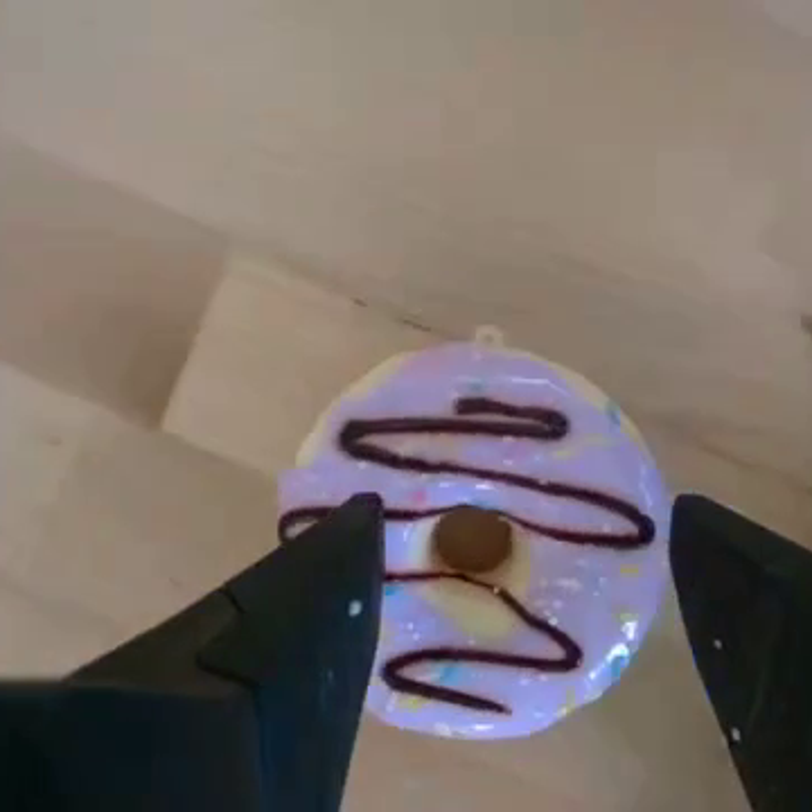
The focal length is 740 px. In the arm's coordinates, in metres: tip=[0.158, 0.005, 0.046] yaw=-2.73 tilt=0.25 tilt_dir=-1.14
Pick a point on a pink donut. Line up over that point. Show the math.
Pink donut: pixel (477, 560)
Where the gripper would land: (527, 471)
Error right in the image ≈ -0.009 m
Error up in the image ≈ -0.019 m
Image right, in the arm's axes = (cos(yaw), sin(yaw)) = (cos(-2.73), sin(-2.73)) = (-0.916, -0.400)
Image up, in the arm's axes = (-sin(yaw), cos(yaw)) = (0.400, -0.916)
Move = error right × image right + error up × image up = -0.009 × (-0.916, -0.400) + (-0.019) × (0.400, -0.916) = (0.001, 0.021) m
Goal = tip + move = (0.158, 0.005) + (0.001, 0.021) = (0.159, 0.026) m
Distance to move = √(0.001² + 0.021²) = 0.021 m
Already lined up (within 0.02 m)? 0.021 ≥ 0.02, so no
